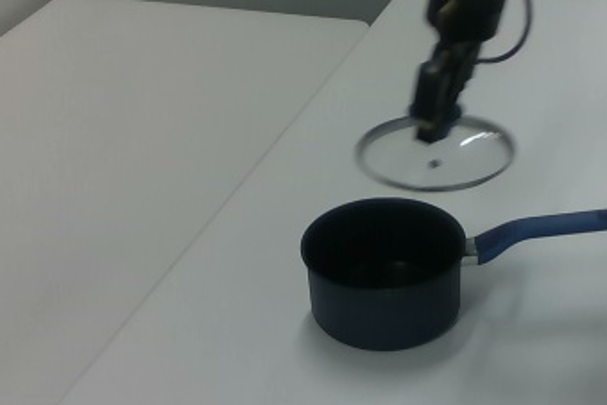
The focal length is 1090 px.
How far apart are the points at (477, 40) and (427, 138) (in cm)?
11.8
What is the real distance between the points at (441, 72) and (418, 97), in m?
0.040
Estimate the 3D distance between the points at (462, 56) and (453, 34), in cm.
3.5
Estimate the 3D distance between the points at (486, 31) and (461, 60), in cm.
4.3
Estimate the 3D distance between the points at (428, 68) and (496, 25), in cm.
7.9
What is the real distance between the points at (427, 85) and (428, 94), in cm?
1.0
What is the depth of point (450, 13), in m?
1.032
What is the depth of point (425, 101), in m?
1.094
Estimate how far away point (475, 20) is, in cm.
103.0
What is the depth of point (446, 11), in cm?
103.3
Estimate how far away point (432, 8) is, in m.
1.047
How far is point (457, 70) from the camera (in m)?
1.076
